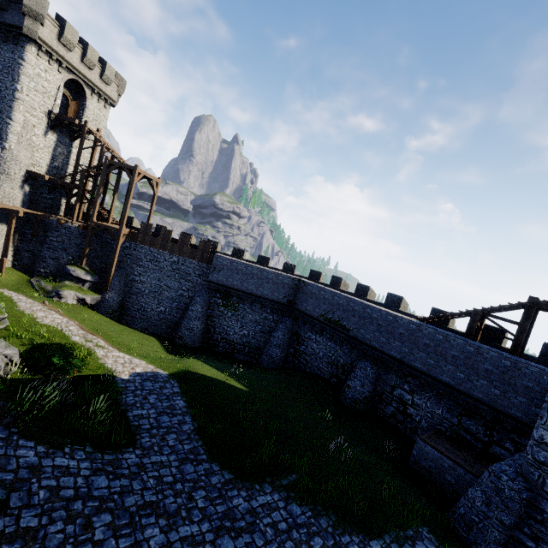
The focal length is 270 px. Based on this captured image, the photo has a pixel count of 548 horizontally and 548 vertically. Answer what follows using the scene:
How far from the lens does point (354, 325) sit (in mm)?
19578

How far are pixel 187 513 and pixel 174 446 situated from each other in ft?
9.18

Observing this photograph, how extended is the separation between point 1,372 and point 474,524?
61.6 ft

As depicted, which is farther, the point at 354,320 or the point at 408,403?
the point at 354,320

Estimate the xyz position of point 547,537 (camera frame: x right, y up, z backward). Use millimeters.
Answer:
(9197, -8851, -9211)

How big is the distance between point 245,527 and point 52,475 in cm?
555

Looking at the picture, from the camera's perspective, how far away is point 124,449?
31.1 feet

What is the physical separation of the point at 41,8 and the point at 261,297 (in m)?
29.6

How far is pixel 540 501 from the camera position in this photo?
9555 mm

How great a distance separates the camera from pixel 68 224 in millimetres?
26000

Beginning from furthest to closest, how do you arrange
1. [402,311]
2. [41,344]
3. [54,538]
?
[402,311] > [41,344] > [54,538]

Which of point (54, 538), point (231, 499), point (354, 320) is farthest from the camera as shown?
point (354, 320)

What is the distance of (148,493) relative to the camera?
816cm

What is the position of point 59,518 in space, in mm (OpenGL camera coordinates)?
(-5128, -5845, -6551)

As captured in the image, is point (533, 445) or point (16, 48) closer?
point (533, 445)

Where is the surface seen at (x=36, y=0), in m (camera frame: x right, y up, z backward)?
(-18.94, 21.81, -21.84)

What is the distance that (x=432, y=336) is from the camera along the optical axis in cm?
1575

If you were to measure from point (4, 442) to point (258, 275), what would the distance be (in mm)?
18969

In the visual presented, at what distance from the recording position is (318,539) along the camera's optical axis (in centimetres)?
855

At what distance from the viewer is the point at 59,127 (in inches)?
1067

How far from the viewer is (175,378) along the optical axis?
1472 cm

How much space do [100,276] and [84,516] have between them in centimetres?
2372

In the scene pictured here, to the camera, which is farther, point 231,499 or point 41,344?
point 41,344
